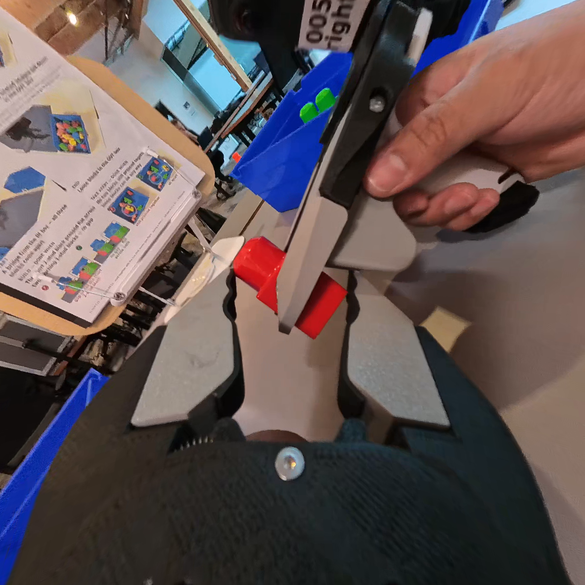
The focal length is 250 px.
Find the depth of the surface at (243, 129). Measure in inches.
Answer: Its depth is about 107.3 inches.
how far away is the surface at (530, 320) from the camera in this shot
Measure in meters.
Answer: Approximately 0.131 meters.
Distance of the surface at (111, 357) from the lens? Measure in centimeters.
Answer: I'd say 371.2 centimeters.
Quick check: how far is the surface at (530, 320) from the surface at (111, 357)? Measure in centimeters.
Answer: About 468.2 centimeters apart.
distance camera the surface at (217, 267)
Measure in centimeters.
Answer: Depth: 49.6 centimeters.
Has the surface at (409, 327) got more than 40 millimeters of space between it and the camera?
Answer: yes
